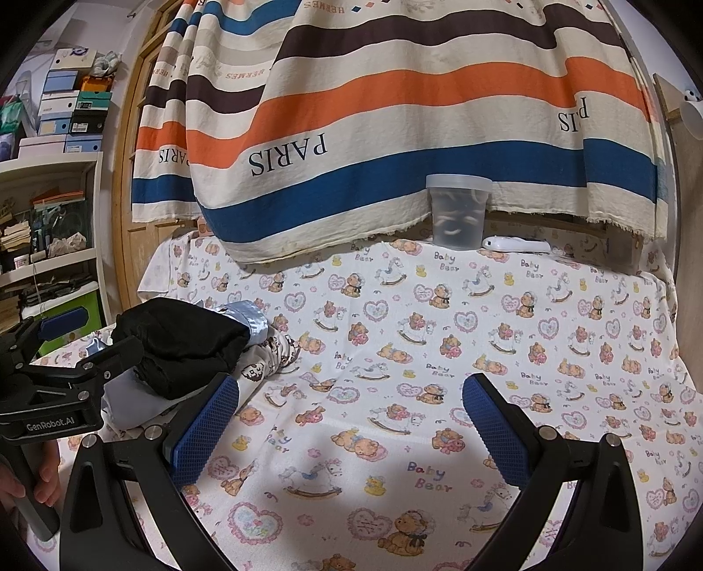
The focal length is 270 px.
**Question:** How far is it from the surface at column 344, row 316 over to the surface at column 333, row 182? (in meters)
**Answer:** Roughly 0.196 meters in a straight line.

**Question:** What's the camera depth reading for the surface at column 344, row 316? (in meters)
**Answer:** Estimated at 0.389 meters.

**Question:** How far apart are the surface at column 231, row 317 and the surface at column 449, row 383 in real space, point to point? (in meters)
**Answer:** Straight line: 0.275 meters.

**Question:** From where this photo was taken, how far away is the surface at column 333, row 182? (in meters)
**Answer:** The depth is 0.368 meters.

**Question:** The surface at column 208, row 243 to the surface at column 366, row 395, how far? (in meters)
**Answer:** Approximately 0.466 meters.

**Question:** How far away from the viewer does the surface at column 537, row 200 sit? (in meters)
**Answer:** Around 0.316 meters.

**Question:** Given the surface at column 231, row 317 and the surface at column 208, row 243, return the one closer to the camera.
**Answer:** It looks like the surface at column 231, row 317 is nearer.

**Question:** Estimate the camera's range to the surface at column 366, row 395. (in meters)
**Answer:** The surface at column 366, row 395 sits about 0.276 meters away.

